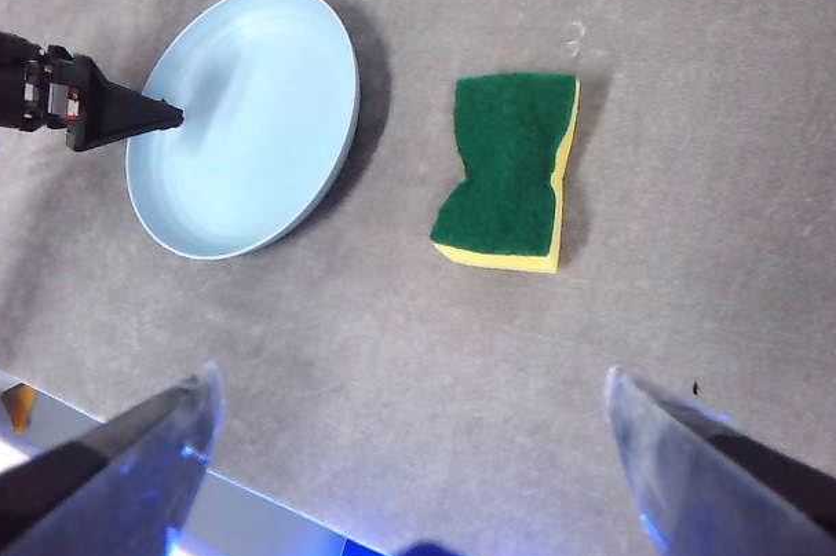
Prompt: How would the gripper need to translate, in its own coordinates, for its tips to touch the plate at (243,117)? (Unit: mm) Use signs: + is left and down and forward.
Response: +126, -9, +346

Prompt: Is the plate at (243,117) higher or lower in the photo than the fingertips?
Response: higher

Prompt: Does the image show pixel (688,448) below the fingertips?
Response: yes

